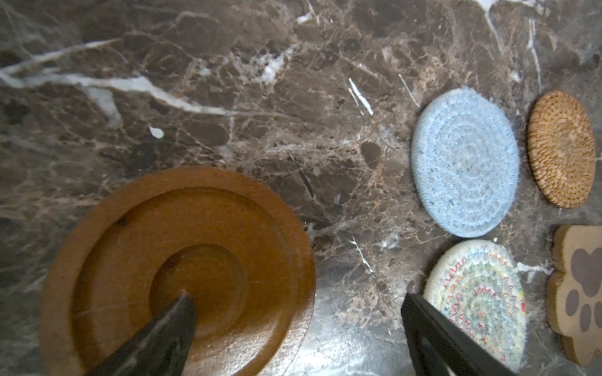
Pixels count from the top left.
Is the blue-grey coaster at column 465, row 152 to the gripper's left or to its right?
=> Right
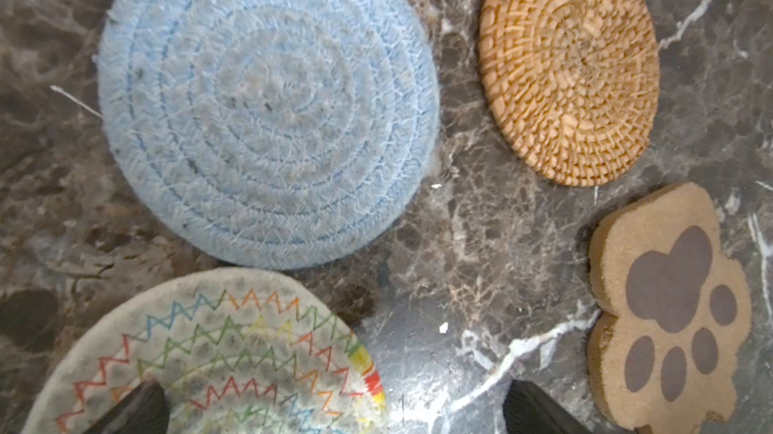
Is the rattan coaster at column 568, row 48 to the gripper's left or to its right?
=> Right
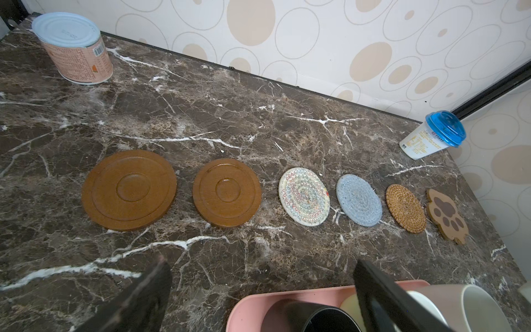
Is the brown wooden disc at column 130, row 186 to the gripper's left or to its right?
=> Left
